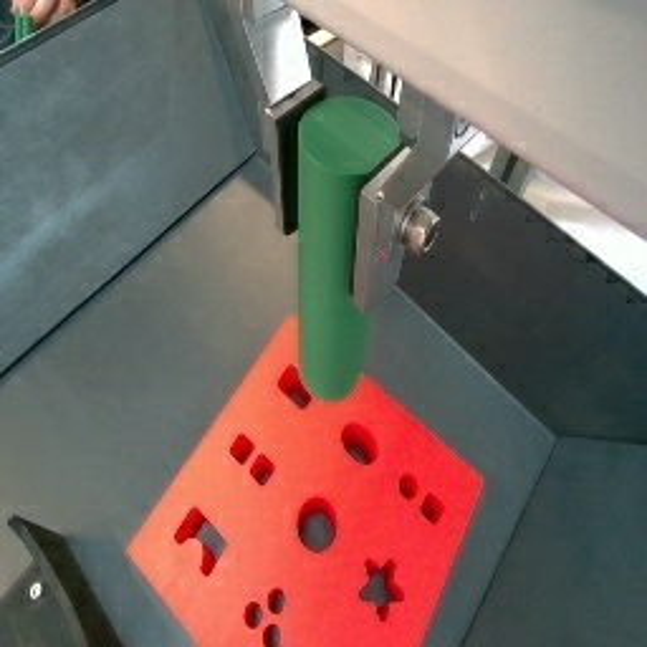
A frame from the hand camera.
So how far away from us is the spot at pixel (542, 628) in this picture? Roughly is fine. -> 32 centimetres.
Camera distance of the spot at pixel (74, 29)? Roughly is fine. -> 47 centimetres.
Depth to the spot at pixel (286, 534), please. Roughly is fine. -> 34 centimetres.
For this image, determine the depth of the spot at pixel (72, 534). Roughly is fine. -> 39 centimetres.
